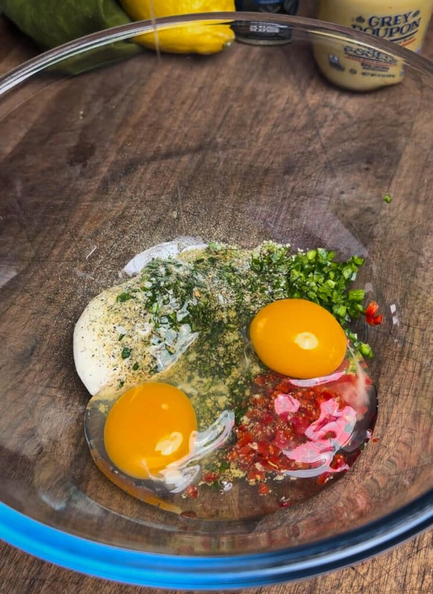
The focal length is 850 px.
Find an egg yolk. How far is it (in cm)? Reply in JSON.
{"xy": [298, 339], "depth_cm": 34.0}
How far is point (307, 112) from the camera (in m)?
0.39
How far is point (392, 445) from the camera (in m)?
0.32
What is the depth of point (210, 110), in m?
0.39
